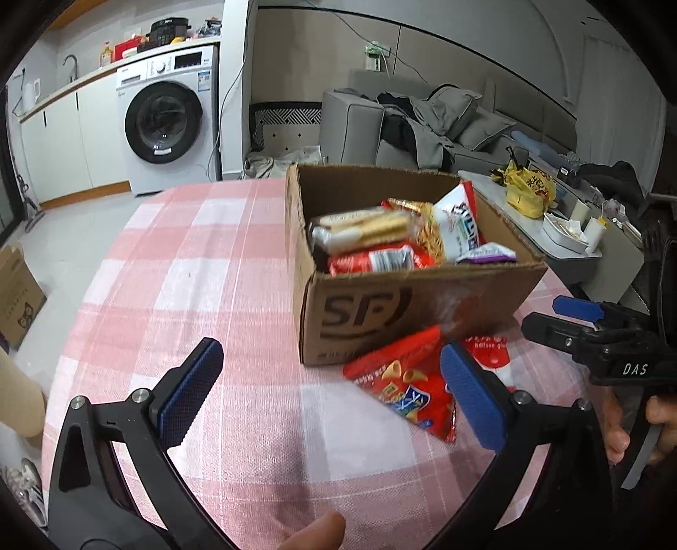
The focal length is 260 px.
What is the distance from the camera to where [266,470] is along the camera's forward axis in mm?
154

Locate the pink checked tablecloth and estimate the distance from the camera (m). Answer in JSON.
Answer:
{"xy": [191, 262], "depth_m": 0.327}

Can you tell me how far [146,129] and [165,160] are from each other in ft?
0.973

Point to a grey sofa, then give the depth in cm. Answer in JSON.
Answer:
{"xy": [353, 130], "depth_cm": 160.8}

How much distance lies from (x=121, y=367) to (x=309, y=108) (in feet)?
7.976

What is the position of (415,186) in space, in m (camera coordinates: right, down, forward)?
(0.110, -0.102, 0.315)

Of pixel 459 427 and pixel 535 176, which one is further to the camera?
pixel 535 176

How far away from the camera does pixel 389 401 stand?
0.200 meters

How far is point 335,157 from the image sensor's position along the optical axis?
1.881 m

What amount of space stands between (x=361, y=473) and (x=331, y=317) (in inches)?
5.24

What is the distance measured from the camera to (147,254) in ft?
1.074

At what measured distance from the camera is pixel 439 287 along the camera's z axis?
179 mm

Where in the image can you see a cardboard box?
(17,292)

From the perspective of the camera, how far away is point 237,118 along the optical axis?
1.663 meters

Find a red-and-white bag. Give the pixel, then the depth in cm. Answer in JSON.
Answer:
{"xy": [495, 351], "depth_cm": 23.2}

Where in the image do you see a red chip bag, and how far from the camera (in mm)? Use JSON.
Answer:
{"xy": [406, 381], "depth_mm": 186}

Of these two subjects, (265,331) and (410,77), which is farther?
(410,77)

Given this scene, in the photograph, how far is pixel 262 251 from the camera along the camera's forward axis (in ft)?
1.173

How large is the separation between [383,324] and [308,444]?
117 millimetres

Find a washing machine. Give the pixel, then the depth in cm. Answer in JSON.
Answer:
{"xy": [169, 118], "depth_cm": 141.2}

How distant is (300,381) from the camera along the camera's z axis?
0.727 ft

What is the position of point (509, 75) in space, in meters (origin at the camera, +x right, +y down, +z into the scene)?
(2.039, -2.170, 1.847)

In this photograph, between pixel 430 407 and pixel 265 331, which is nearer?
pixel 430 407
